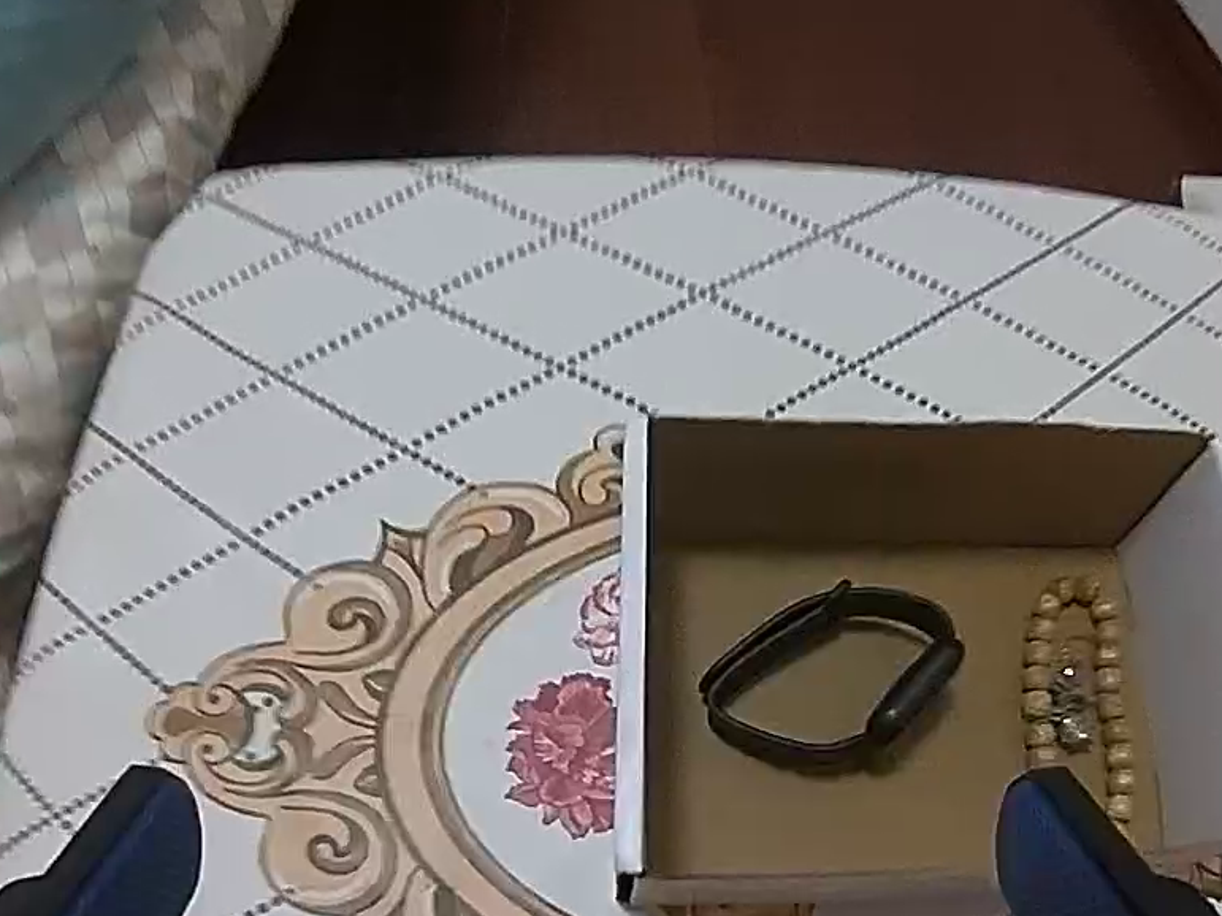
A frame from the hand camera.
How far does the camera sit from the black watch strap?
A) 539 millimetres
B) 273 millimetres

B

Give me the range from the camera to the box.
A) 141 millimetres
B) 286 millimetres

B

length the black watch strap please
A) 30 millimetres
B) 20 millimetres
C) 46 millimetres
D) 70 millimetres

D

